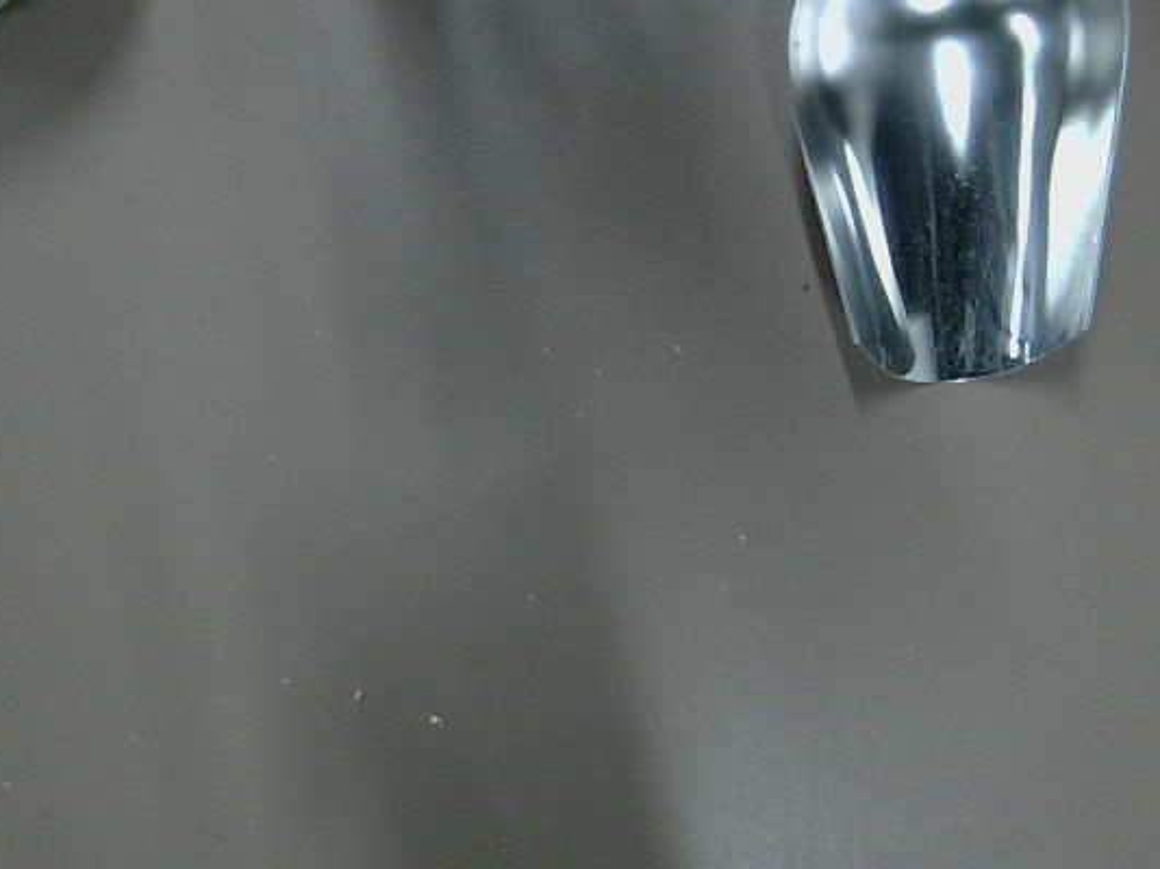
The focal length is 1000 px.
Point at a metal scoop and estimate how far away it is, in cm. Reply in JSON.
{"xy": [959, 33], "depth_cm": 29.1}
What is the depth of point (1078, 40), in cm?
28.5
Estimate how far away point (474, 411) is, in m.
0.330
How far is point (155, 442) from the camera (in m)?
0.339
